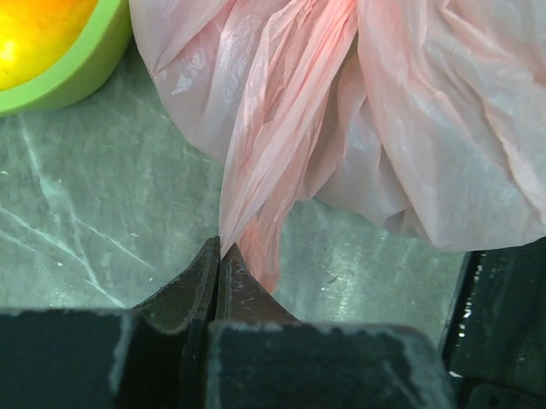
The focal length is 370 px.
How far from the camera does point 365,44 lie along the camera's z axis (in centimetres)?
13.4

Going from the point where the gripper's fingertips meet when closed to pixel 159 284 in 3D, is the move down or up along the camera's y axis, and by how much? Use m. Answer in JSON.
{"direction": "down", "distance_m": 0.031}

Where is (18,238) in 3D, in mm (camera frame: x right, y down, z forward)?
(-159, 21, 214)

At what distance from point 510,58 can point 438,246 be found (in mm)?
74

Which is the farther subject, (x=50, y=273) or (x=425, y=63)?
(x=50, y=273)

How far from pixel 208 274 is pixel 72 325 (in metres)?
0.072

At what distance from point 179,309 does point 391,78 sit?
110 mm

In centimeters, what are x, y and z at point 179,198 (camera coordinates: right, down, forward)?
(-5.9, -0.4, 22.6)

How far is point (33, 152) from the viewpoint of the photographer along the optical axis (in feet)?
0.710

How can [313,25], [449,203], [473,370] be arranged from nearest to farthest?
[313,25]
[449,203]
[473,370]

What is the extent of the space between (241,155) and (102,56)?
93mm

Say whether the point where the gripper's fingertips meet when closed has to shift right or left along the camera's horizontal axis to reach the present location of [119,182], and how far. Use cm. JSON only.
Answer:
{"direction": "left", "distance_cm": 7.6}

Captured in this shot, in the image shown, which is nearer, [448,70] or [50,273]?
[448,70]

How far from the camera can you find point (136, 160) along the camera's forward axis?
223 millimetres

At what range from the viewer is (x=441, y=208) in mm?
153

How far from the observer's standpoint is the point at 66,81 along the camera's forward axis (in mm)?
147

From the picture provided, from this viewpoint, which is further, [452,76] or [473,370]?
[473,370]

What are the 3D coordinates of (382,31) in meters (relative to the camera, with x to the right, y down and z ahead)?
(0.038, -0.061, 0.133)

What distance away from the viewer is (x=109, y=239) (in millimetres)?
221

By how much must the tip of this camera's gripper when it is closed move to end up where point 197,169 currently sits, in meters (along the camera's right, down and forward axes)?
(-0.027, -0.040, 0.079)

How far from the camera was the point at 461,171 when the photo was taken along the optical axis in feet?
0.479

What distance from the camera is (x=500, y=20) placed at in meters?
0.134

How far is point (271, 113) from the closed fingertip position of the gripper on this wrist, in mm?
57

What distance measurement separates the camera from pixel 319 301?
0.768 ft

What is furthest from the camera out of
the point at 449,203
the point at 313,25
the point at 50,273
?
the point at 50,273

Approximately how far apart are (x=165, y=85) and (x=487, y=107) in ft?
0.404
